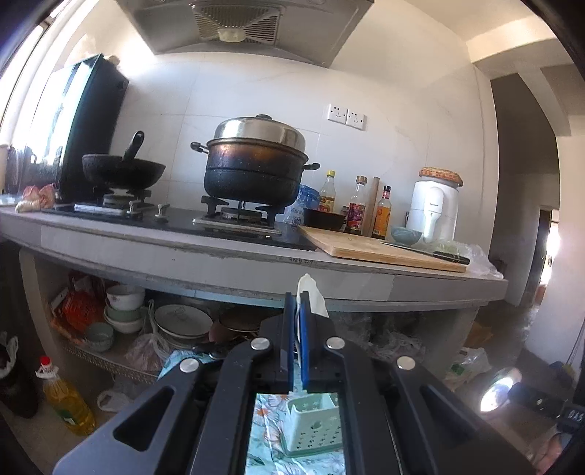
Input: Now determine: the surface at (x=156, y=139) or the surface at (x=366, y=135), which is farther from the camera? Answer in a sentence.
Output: Of the surface at (x=156, y=139) and the surface at (x=366, y=135), the one farther from the camera is the surface at (x=366, y=135).
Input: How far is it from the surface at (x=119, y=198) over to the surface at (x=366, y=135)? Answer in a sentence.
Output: The surface at (x=119, y=198) and the surface at (x=366, y=135) sit about 982 millimetres from each other.
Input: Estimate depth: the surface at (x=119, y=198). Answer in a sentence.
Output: By my estimate, the surface at (x=119, y=198) is 474 millimetres from the camera.
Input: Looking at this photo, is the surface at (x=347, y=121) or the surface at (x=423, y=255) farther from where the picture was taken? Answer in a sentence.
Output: From the camera's viewpoint, the farther of the surface at (x=347, y=121) and the surface at (x=423, y=255) is the surface at (x=347, y=121).
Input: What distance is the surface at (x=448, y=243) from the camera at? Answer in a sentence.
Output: Relative to the camera, the surface at (x=448, y=243) sits at a depth of 713 millimetres.
